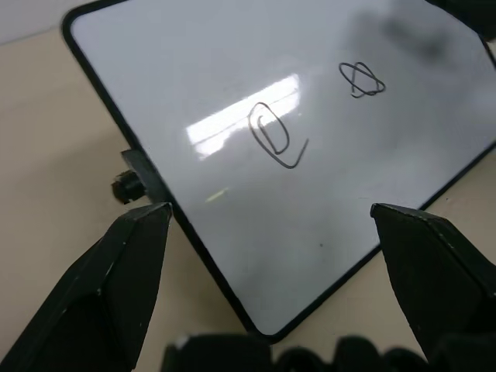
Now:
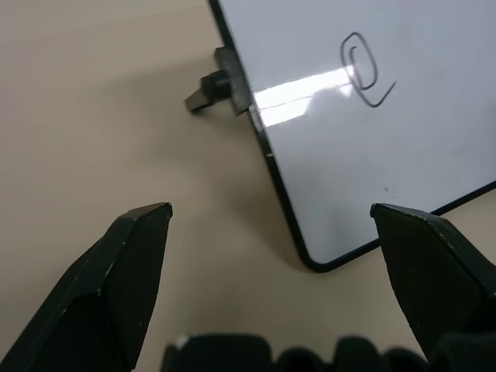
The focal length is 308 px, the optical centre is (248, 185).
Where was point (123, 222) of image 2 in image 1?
on the gripper
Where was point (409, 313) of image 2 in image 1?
on the gripper
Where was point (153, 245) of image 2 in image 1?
on the gripper
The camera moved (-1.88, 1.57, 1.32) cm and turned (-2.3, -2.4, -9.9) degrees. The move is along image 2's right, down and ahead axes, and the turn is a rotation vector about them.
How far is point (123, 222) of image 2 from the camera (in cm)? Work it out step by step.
In image 1: it moves with the camera, so can't triangulate
Depth ≈ 7.5 cm
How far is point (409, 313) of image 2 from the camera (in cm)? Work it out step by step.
In image 1: it moves with the camera, so can't triangulate
Depth ≈ 8.1 cm
